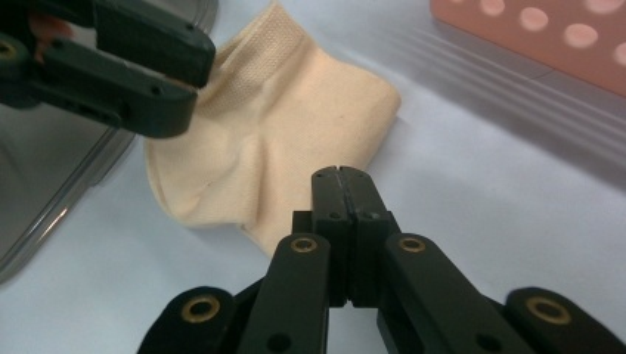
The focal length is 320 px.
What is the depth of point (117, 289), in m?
0.159
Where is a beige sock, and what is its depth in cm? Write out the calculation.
Location: (294, 114)
Endpoints: (197, 225), (332, 59)
Size in pixels = sqrt((332 - 197)^2 + (225 - 59)^2) = 214 px
Physical size: about 8.7 cm
Distance = focal length * physical size / size in pixels = 320 * 8.7 / 214 = 13.0 cm
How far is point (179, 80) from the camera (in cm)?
12.2
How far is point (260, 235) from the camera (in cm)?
12.4
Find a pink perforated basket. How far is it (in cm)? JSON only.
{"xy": [566, 33], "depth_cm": 10.5}
